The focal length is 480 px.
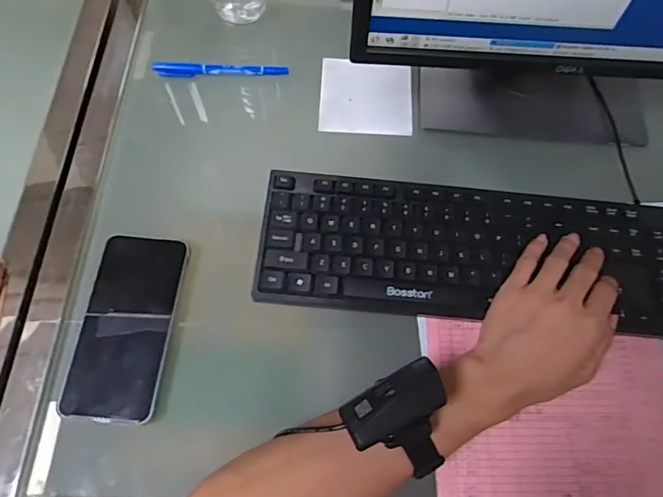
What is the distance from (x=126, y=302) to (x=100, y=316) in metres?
0.023

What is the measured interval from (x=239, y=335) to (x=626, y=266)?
385 millimetres

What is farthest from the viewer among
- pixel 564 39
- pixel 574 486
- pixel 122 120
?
pixel 122 120

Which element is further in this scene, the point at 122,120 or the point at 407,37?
the point at 122,120

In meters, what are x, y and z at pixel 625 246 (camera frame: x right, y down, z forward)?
(0.271, -0.002, 0.437)

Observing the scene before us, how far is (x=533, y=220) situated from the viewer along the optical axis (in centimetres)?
44.1

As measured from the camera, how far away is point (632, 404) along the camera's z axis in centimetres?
40.5

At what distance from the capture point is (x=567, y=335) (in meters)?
0.368

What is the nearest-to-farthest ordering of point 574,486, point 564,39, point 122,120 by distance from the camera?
point 574,486 → point 564,39 → point 122,120

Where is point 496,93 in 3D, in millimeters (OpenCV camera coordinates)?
(177, -166, 513)

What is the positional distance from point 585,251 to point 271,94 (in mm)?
488

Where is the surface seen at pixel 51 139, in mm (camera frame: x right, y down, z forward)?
(-277, -108, 490)

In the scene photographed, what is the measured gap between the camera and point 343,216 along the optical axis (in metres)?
0.439

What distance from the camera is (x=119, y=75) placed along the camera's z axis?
20.68 inches

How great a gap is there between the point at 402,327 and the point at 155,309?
218mm

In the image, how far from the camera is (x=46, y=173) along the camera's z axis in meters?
0.475

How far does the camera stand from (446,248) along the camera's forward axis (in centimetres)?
42.8

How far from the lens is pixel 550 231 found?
1.440 ft

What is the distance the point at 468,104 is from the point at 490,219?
158mm

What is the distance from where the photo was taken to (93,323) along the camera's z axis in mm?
415

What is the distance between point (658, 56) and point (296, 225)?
0.522 metres

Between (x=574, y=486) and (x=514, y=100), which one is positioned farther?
(x=514, y=100)
